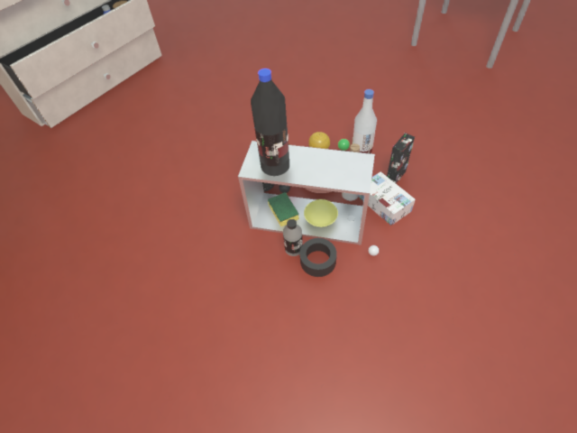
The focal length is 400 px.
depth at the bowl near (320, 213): 138 cm
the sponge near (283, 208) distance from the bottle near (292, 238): 17 cm
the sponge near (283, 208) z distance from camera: 136 cm
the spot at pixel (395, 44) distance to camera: 202 cm
